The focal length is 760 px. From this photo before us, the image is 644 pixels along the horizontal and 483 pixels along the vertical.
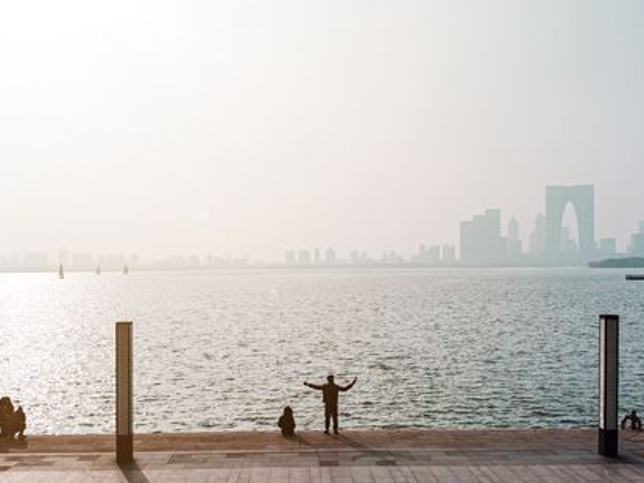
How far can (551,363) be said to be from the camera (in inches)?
2288

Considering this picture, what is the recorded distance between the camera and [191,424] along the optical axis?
38.1 metres

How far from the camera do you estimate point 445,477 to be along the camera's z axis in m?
15.2

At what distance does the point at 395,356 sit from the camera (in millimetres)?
63891

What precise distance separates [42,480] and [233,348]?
5834 centimetres

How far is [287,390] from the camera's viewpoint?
47530 mm

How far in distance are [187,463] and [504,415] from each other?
1013 inches

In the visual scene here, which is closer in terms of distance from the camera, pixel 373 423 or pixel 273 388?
pixel 373 423

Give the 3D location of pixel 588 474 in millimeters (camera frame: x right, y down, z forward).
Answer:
(5502, 4819, 15472)

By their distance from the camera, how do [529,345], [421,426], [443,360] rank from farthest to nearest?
[529,345]
[443,360]
[421,426]

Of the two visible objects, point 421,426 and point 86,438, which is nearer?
point 86,438

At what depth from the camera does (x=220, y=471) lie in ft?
51.9

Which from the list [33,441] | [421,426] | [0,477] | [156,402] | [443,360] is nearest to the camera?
[0,477]

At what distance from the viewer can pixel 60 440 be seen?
19.7m

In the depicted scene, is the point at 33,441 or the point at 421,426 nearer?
the point at 33,441

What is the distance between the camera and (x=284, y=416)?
1979 cm

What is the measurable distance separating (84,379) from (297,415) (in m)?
24.7

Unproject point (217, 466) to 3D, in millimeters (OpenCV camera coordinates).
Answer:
(-2265, 4893, 16178)

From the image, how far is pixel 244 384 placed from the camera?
50676mm

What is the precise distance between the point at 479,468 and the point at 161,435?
8.75 meters

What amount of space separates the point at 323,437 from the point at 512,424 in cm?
1946

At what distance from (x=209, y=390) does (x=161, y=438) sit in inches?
1164

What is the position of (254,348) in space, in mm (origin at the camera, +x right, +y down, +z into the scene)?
(-6470, 10357, 72727)
